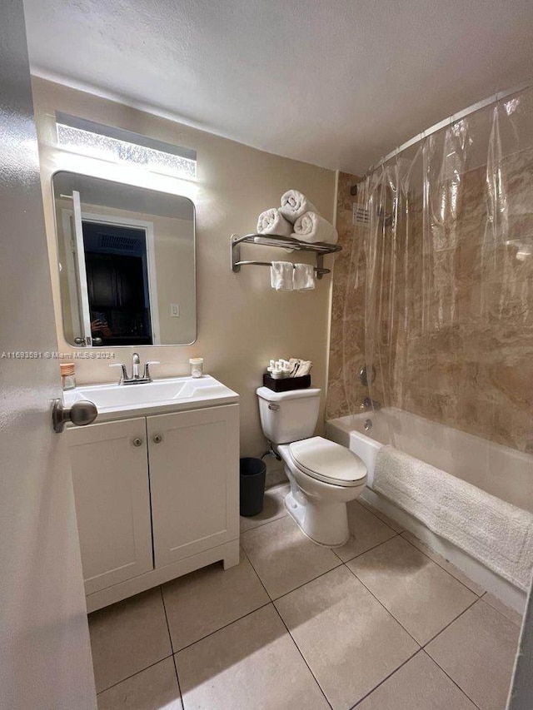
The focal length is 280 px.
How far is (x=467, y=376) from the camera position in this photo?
1.71 metres

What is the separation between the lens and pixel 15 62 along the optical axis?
474 millimetres

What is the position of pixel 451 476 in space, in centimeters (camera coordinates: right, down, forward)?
(93, 61, 138)

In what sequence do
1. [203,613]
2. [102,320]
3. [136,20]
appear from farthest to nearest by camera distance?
[102,320]
[203,613]
[136,20]

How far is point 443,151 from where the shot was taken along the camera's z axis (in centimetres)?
136

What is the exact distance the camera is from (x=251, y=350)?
1.79 meters

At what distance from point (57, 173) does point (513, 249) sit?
2.17 m

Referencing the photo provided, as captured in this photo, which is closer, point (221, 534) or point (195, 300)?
point (221, 534)

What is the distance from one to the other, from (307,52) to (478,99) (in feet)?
2.92

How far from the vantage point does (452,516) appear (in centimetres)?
133

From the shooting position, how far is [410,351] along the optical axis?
183 cm

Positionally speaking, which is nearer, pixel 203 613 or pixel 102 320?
pixel 203 613

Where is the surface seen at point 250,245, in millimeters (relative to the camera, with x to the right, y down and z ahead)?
(-100, -677, 1698)

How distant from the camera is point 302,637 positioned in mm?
1072

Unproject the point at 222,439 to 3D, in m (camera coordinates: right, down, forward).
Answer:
(-0.20, 0.38, 1.25)

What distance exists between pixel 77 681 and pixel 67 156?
179 centimetres

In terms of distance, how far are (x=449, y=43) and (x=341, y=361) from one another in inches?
64.0

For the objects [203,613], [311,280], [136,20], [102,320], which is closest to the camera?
[136,20]

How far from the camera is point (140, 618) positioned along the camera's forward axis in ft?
3.72

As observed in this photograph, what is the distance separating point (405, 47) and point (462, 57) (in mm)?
251

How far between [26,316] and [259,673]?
134cm

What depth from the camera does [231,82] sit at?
1.21 m
